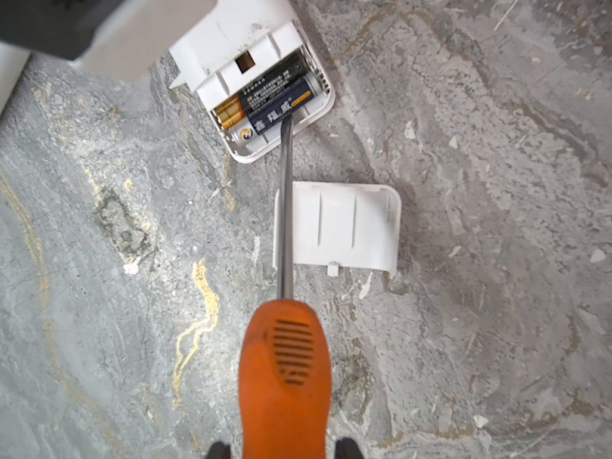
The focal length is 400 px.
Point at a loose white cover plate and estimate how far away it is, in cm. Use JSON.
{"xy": [340, 228], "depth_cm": 18.2}
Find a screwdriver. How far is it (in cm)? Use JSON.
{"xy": [283, 373], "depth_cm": 8.9}
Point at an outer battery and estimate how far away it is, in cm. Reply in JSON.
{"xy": [280, 114], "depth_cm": 17.5}
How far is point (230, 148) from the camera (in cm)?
18.4
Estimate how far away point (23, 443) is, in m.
0.23
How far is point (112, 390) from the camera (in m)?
0.21
